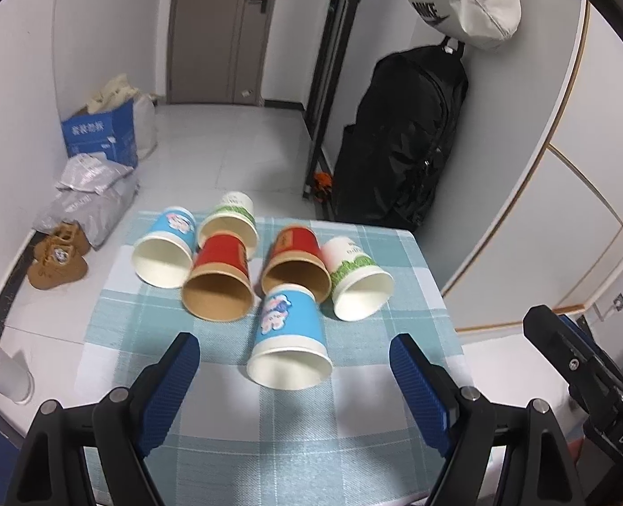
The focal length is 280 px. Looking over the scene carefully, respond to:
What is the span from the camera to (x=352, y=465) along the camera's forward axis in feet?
0.608

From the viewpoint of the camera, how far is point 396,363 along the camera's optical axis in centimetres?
10.0

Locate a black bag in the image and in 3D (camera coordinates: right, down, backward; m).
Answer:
(401, 141), at (0.157, -0.193, -0.431)

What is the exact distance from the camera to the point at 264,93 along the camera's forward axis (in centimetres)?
205.5

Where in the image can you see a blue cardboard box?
(101, 134)

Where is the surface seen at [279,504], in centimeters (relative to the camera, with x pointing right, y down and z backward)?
(-2.1, 19.9, -14.9)

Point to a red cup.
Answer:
(297,262)

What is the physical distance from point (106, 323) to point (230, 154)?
1.319 metres

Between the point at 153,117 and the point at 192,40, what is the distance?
109.9 centimetres

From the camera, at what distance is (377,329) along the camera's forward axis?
11.75 inches

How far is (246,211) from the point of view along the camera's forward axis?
316mm

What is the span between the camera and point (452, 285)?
19.83 inches

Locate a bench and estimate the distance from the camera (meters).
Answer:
(249, 454), 0.178 meters

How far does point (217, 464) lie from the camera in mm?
164

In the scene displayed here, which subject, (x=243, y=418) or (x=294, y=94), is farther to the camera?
(x=294, y=94)

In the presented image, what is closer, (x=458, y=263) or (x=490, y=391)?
(x=458, y=263)

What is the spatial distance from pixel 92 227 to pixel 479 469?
102.4 centimetres

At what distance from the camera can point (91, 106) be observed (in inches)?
34.34

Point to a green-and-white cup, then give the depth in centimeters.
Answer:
(357, 277), 26.2 centimeters

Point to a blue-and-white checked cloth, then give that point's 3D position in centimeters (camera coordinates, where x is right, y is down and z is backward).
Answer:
(375, 248), at (9.4, -0.7, -40.0)

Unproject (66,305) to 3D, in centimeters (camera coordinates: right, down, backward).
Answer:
(-73.8, 14.8, -58.0)

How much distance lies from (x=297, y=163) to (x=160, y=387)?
145.3 cm

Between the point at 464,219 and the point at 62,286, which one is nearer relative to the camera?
the point at 464,219
